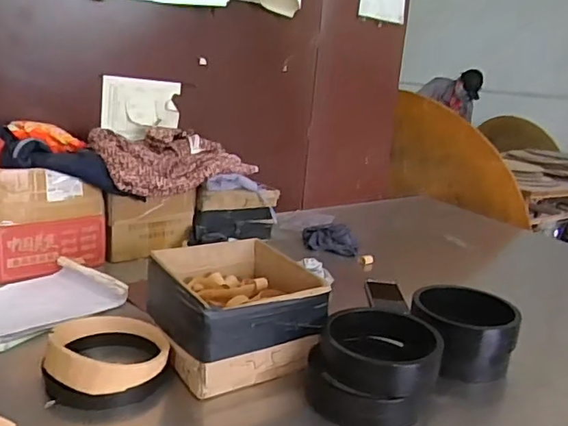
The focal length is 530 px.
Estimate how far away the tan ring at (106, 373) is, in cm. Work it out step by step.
Endpoints: (42, 357), (168, 357)
True span ≈ 19.1 cm
Span in pixels = 168 - 42 = 126 px
Depth = focal length · true span / span in pixels = 530 · 19.1 / 126 = 80.3 cm
